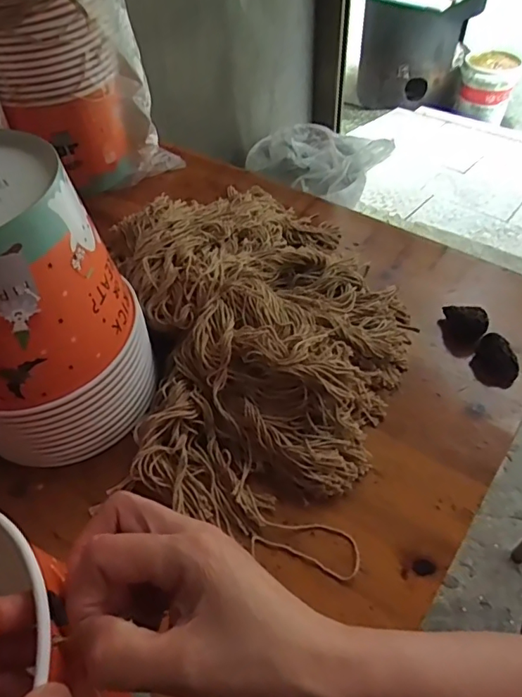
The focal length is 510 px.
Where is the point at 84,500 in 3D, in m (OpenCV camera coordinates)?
(-0.139, 0.120, 0.401)

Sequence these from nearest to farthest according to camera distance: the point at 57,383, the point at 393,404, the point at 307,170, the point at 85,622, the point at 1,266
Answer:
the point at 85,622, the point at 1,266, the point at 57,383, the point at 393,404, the point at 307,170

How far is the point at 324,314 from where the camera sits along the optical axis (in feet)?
1.499

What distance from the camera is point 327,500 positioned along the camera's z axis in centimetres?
39.4

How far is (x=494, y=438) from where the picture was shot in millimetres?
416

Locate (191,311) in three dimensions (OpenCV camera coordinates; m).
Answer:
(-0.062, -0.032, 0.448)

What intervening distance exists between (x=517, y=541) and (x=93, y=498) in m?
0.935

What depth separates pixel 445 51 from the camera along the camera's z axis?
2.461m

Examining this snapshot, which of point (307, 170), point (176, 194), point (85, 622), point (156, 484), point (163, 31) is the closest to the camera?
point (85, 622)

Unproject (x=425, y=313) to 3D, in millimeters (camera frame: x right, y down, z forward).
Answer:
(166, -35, 515)

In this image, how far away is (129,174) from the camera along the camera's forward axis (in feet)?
2.200

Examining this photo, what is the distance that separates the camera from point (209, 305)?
449 mm

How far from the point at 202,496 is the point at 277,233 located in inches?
11.79

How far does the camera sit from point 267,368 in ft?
1.348

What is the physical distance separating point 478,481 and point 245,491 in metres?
0.181

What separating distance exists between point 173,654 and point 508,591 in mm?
977

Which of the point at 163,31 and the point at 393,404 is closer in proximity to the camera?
the point at 393,404

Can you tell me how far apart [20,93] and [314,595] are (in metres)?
0.562

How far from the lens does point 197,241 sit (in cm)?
48.4

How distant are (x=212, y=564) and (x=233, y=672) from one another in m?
0.041

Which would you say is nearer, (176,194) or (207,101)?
(176,194)

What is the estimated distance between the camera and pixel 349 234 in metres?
0.585

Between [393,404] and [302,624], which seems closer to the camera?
[302,624]
